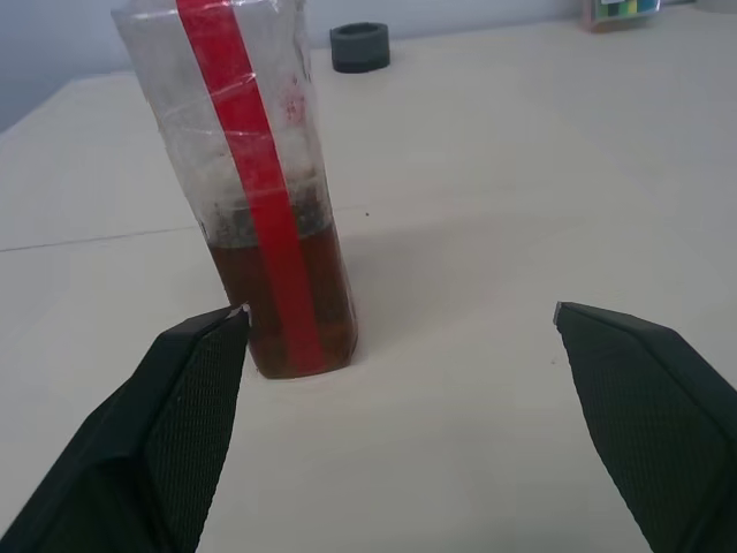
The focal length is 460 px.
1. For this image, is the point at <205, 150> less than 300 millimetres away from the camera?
Yes
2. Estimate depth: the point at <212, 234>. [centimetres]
Approximately 16 centimetres
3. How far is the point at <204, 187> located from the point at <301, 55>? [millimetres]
Approximately 51 millimetres
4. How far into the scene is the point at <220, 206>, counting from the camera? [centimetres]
Approximately 15 centimetres
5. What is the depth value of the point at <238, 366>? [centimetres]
Approximately 9 centimetres
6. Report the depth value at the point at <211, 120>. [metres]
Approximately 0.14 metres
